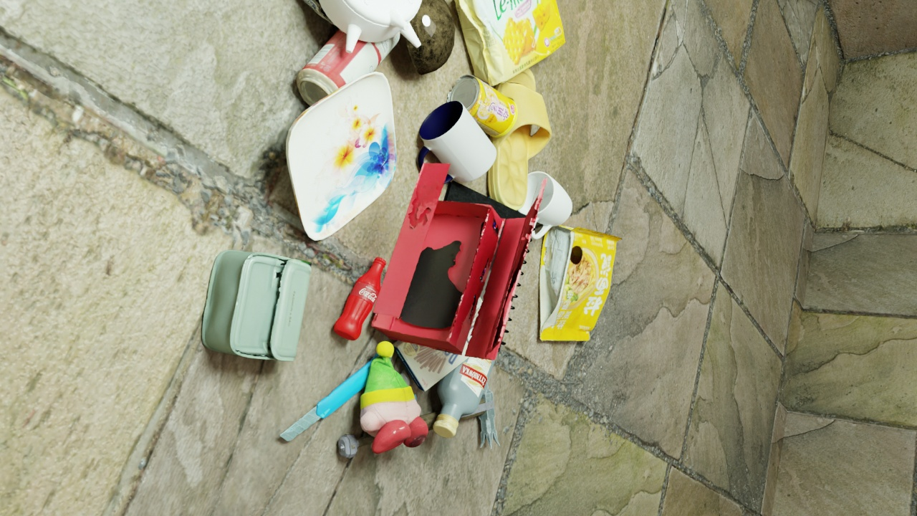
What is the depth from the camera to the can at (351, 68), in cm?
84.9
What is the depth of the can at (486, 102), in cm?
104.9
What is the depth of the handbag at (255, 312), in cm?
76.1
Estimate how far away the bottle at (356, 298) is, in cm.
89.2
